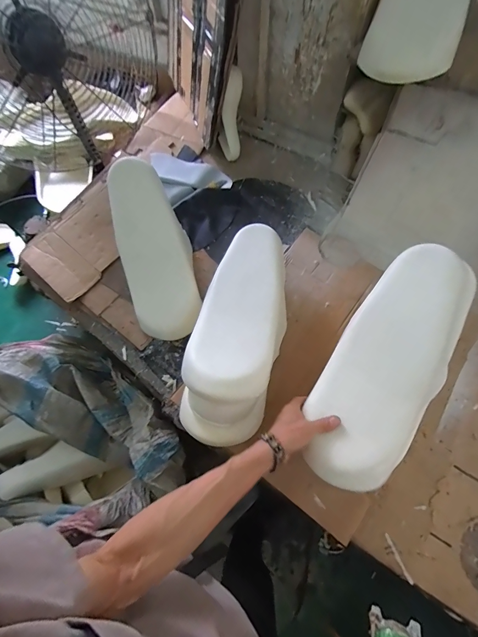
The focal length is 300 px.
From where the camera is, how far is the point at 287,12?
2.476 ft

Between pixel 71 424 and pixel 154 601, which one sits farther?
pixel 71 424

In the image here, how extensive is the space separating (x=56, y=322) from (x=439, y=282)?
1756mm

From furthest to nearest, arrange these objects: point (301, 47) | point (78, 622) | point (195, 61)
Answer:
point (195, 61) → point (301, 47) → point (78, 622)

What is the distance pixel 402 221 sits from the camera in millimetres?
816

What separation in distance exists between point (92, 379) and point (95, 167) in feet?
2.64

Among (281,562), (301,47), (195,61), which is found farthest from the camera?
(281,562)

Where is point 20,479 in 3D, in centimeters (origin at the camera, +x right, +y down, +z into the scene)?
(-63.0, 46.4, 88.0)

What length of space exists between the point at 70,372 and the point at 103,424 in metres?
0.18

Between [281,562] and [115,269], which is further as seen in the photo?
[281,562]

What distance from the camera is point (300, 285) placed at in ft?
2.71

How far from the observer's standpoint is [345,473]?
47.9 cm

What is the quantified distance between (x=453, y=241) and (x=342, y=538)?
74.7cm

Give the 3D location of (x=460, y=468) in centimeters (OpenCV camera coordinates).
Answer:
(46.5, 31.4, 64.0)

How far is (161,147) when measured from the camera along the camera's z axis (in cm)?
102.4

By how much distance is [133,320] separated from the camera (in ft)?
2.65

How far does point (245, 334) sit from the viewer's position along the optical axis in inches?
23.16

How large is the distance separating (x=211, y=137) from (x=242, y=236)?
0.44 meters

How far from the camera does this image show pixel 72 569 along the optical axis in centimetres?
28.2

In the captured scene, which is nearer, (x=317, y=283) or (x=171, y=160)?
(x=317, y=283)

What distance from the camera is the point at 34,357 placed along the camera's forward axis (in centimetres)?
91.3

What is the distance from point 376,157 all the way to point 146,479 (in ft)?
3.17

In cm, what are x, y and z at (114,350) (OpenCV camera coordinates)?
(-33.4, 8.6, 81.7)
